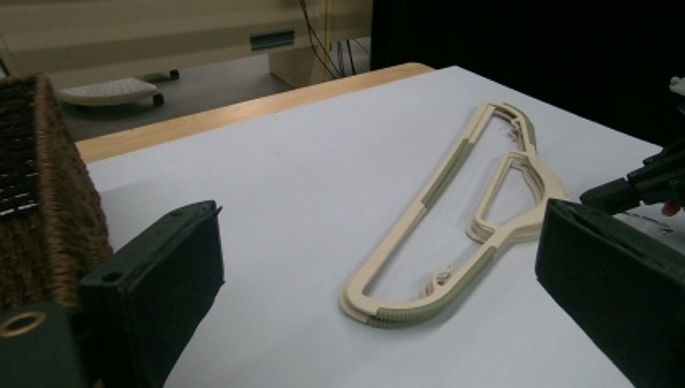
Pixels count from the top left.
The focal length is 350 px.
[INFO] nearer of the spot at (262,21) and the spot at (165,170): spot at (165,170)
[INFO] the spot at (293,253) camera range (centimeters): 29.9
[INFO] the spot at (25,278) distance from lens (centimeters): 26.1
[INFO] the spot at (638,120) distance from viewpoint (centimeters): 80.6
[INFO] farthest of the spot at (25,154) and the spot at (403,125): spot at (403,125)
